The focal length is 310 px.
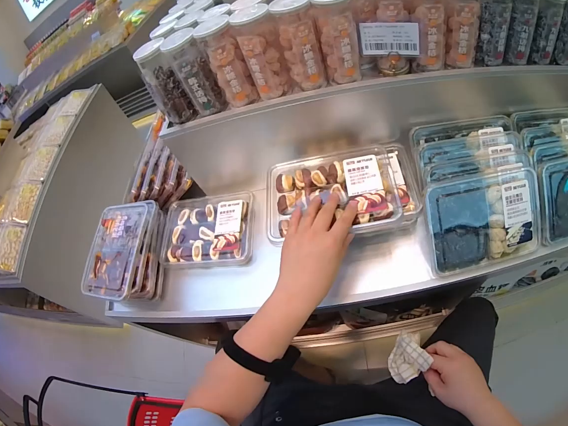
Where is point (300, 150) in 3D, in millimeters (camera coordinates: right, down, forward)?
(32, -123, 602)

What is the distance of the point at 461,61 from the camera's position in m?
0.384

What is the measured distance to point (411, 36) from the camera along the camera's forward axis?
362 millimetres

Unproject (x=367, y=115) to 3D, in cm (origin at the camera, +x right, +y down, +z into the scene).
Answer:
(15.6, -18.7, 55.1)

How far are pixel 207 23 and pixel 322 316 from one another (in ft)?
2.978

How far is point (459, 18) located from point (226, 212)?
53.7 centimetres

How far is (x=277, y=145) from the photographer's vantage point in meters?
0.627

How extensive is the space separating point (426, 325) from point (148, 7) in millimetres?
2872

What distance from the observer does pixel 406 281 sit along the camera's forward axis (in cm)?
59.0

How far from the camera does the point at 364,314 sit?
860 millimetres

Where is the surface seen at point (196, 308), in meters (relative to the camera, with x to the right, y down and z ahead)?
(-0.179, 0.190, 0.577)

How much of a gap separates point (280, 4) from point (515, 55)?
1.313 ft

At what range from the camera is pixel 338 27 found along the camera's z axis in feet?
1.160

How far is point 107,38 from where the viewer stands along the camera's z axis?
1.732 metres

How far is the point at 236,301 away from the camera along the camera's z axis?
563mm

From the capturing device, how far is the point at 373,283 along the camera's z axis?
24.01 inches

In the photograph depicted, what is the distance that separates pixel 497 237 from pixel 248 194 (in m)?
0.470
